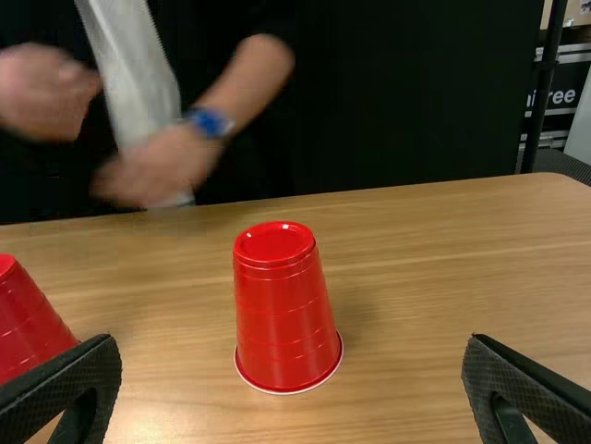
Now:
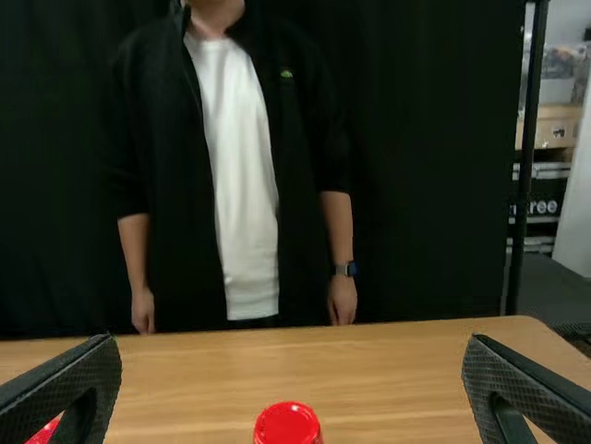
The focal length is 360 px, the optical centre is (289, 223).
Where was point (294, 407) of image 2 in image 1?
[284, 225]
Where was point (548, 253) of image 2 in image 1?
[560, 148]
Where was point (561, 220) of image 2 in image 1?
[578, 110]
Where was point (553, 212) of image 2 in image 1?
[570, 102]
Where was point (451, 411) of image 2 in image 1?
[466, 253]
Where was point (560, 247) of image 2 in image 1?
[573, 141]
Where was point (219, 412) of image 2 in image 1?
[207, 269]
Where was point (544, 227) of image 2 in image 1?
[558, 120]
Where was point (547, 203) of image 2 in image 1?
[564, 93]
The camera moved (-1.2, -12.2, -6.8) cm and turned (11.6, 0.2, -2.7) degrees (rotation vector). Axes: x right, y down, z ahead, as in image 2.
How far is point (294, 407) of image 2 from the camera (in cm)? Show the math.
In image 1: (284, 225)
Lens distortion: small
Corrected for the turn = (284, 225) rotated by (-11.6, -0.2, 2.7) degrees = (281, 299)
Disparity in y = 299 - 407 = -108 px
Pixels from centre = 299 - 223 = 76 px
Depth = (focal length * move down - pixels from centre * move ahead) / disparity = (360 * (-12.2) - 76 * (-6.8)) / (-108) = (-4392 - (-516.8)) / (-108) = -3875.2 / (-108) = 35.9 cm
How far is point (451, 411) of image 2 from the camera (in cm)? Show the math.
In image 1: (466, 253)
Lens distortion: small
Corrected for the turn = (466, 253) rotated by (-11.6, -0.2, 2.7) degrees = (468, 337)
Disparity in y = 337 - 411 = -74 px
Pixels from centre = 337 - 223 = 114 px
Depth = (focal length * move down - pixels from centre * move ahead) / disparity = (360 * (-12.2) - 114 * (-6.8)) / (-74) = (-4392 - (-775.2)) / (-74) = -3616.8 / (-74) = 48.9 cm
